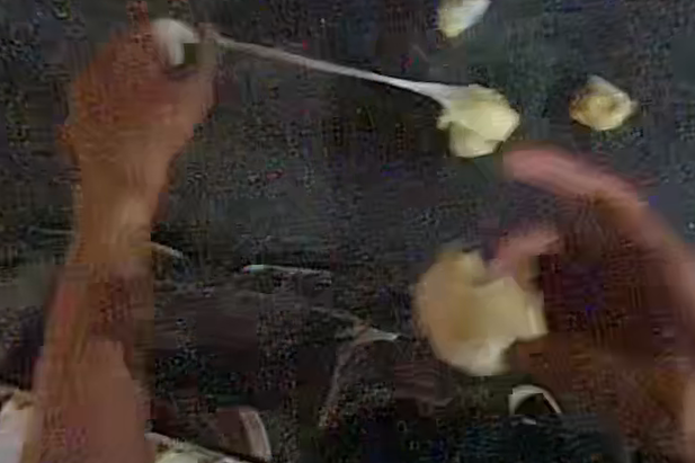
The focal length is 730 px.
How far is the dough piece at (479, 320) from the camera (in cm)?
29.8
